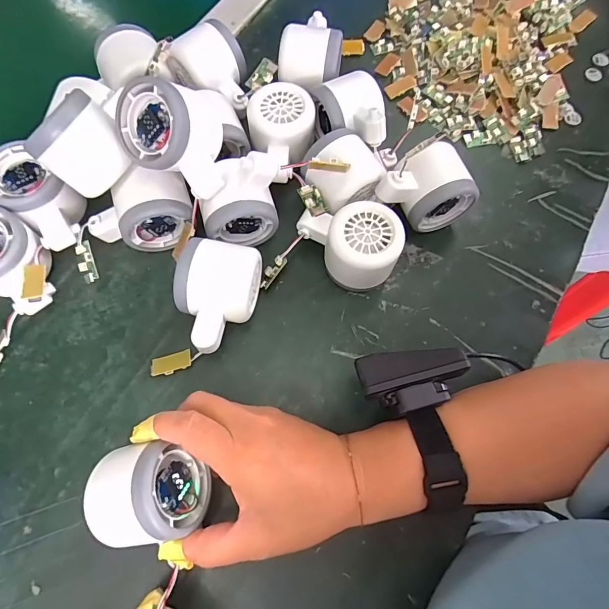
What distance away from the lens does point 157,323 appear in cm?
32.6

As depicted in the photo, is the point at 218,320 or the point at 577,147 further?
the point at 577,147

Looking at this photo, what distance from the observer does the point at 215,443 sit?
0.228 meters

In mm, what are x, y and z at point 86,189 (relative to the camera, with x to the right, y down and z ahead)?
(-164, -87, 298)

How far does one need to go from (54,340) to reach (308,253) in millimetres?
220

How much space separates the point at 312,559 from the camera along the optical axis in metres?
0.273

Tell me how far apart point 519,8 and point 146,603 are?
639 millimetres

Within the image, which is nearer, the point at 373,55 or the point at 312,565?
the point at 312,565

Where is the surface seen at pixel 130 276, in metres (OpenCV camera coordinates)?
(-0.148, -0.024, 0.338)

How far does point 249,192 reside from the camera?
0.308m

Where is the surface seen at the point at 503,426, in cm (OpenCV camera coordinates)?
(12.6, 7.7, 25.1)

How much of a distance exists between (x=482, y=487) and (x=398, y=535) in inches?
3.07

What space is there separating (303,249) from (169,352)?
14.3 cm

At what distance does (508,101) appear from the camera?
395mm

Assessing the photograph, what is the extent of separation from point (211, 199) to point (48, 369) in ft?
0.603

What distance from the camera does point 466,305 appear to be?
0.337 metres

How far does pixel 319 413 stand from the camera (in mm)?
303

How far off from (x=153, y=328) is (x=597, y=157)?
43.9cm

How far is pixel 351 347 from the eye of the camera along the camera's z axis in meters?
0.323

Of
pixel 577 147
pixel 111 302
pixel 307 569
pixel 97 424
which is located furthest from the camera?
pixel 577 147

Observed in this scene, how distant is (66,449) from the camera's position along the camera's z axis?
11.51 inches

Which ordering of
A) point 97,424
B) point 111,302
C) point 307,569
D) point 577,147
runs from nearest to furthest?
point 307,569, point 97,424, point 111,302, point 577,147
